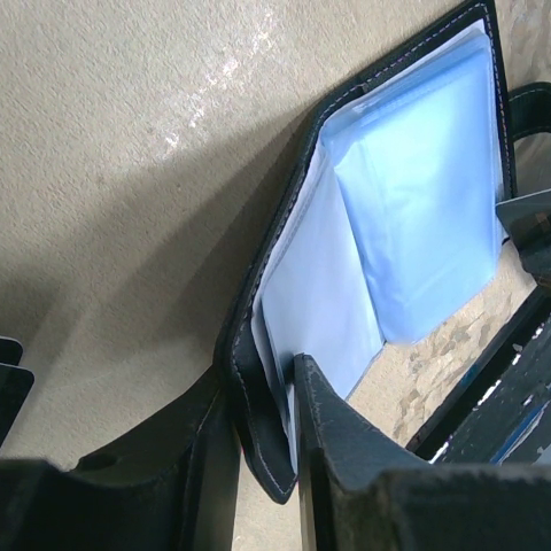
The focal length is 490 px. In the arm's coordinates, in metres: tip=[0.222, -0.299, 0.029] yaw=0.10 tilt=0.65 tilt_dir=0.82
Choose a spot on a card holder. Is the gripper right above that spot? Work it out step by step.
Card holder: pixel (379, 249)
Going straight down, the gripper lands at: (268, 360)
Gap right in the image ≈ 0.046 m
Gap up in the image ≈ 0.025 m
Image right, in the arm's axes = (cos(yaw), sin(yaw)) = (cos(0.10), sin(0.10)) = (0.995, 0.100)
Image up, in the arm's axes = (-sin(yaw), cos(yaw)) = (-0.100, 0.995)
Move = gap right · image right + gap up · image up = 0.046 · (0.995, 0.100) + 0.025 · (-0.100, 0.995) = (0.043, 0.029) m
Goal = tip + move = (0.222, -0.299) + (0.043, 0.029) = (0.265, -0.270) m
Length of the move = √(0.043² + 0.029²) = 0.052 m
Lined up (within 0.02 m)? 0.052 ≥ 0.02, so no
